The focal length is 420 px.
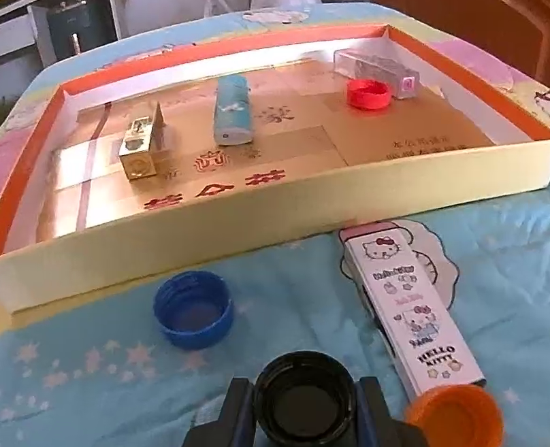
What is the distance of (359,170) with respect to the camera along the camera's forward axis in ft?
0.56

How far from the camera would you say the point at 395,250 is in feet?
0.54

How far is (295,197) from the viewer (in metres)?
0.17

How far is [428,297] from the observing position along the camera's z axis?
144mm

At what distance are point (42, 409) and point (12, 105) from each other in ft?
6.60

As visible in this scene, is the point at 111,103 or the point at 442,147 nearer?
the point at 442,147

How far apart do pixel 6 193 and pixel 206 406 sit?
0.16 m

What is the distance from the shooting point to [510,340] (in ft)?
0.45

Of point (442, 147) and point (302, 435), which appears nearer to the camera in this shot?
point (302, 435)

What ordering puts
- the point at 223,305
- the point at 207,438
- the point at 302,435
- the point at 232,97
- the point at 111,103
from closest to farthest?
the point at 207,438 → the point at 302,435 → the point at 223,305 → the point at 232,97 → the point at 111,103

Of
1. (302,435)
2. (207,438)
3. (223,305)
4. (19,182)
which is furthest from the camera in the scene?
(19,182)

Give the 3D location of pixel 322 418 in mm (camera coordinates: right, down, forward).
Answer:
(14, 59, 116)

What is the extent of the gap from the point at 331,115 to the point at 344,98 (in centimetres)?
3.0

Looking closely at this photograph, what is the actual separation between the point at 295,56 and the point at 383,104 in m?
0.13

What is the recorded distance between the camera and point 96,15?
1.45 meters

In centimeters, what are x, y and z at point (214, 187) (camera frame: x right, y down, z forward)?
(-3.2, -1.9, 22.1)

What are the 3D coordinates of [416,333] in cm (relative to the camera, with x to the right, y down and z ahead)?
(4.8, 3.7, 13.3)

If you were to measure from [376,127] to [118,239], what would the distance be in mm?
170

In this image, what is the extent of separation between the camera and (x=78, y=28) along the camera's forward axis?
4.765 feet

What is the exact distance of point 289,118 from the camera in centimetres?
26.5

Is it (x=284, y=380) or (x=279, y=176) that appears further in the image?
(x=279, y=176)

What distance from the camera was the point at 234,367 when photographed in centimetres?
14.1

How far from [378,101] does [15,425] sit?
0.27 meters
